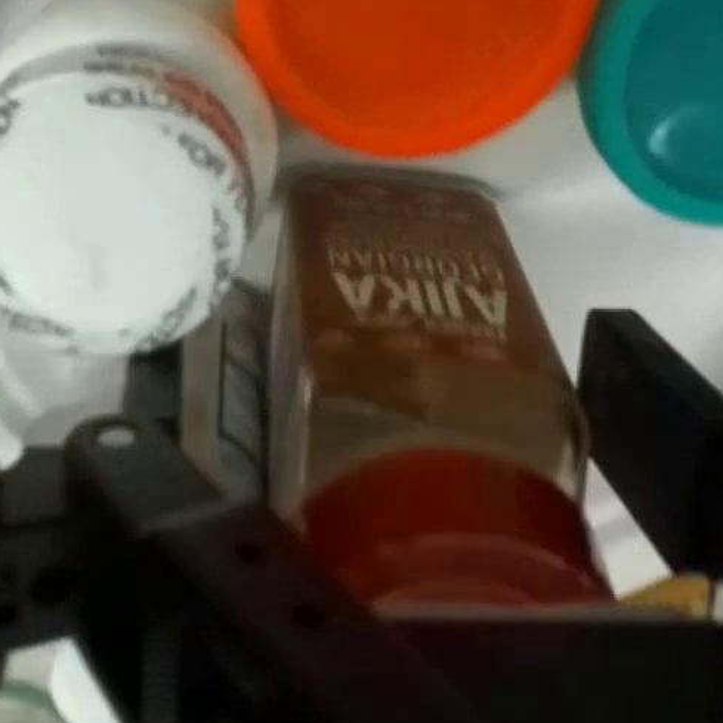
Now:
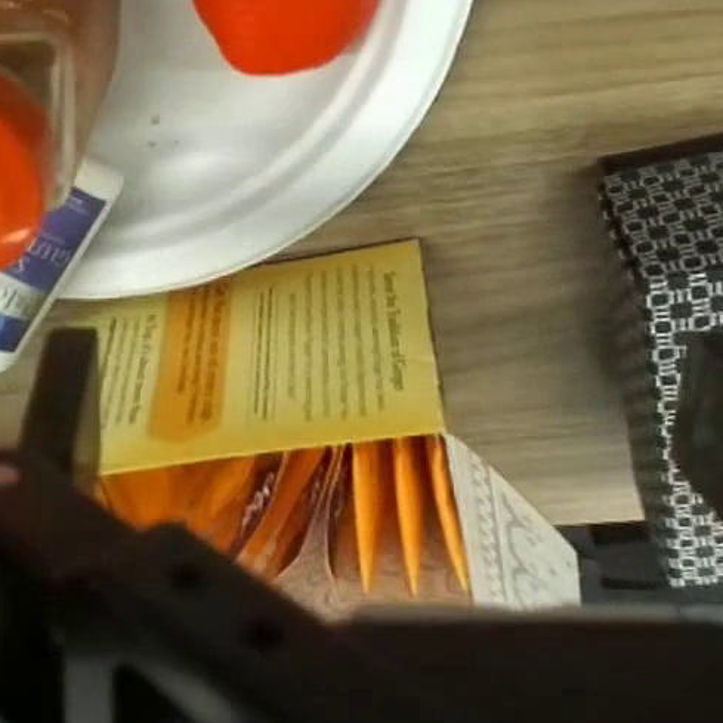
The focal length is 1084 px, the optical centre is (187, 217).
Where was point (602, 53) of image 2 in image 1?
out of view
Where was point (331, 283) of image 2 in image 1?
hidden
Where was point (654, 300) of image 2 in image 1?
out of view
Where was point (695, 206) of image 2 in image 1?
out of view
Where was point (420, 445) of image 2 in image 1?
out of view
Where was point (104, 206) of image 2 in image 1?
hidden
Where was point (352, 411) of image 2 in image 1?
out of view
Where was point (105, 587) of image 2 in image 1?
on the gripper
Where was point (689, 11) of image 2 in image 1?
out of view
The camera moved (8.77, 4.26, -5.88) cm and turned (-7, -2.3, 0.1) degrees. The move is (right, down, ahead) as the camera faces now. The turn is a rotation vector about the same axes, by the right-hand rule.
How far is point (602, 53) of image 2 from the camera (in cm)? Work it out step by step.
In image 1: out of view, so can't triangulate
Depth by eye ≈ 28.7 cm
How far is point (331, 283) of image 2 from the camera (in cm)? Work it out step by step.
In image 1: hidden, so can't triangulate
Depth by eye ≈ 31.6 cm
